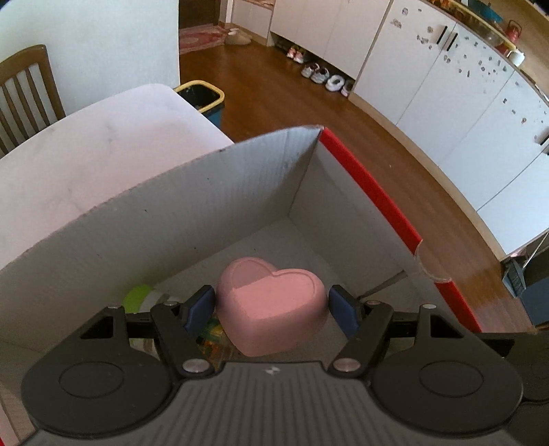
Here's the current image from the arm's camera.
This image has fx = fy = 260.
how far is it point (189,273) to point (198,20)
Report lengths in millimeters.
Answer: Approximately 2882 mm.
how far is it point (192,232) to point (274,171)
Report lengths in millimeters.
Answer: Approximately 67 mm.
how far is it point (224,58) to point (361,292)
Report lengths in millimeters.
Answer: Approximately 2209 mm.
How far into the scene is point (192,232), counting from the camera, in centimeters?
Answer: 16.5 cm.
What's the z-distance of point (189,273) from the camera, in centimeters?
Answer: I'd estimate 20.1 cm.
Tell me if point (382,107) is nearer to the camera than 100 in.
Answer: yep
